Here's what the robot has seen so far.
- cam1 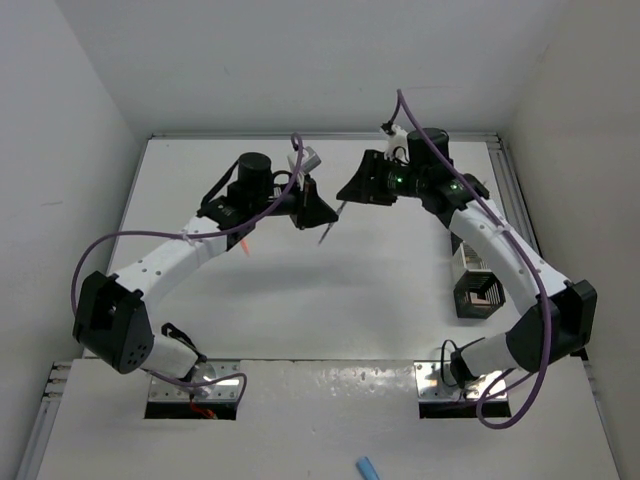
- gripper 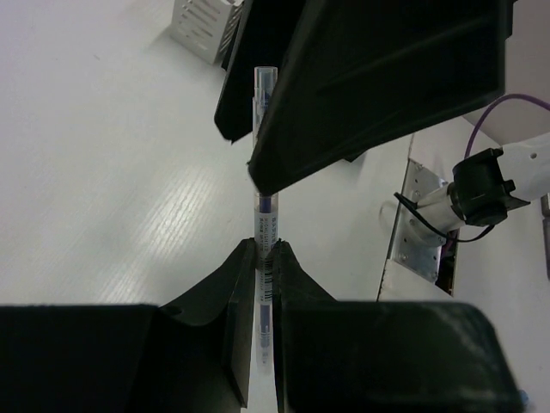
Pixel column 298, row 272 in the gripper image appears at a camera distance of 103 millimeters.
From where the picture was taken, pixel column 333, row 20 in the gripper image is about 87 millimeters away.
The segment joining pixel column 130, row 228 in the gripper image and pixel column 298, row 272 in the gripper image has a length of 314 millimeters.
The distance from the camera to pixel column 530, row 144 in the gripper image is 385 millimeters.
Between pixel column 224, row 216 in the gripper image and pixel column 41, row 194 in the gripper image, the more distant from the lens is pixel column 224, row 216 in the gripper image.
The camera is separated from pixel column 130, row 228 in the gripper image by 368 millimeters.
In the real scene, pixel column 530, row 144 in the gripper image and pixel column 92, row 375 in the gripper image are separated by 478 millimeters, point to point.
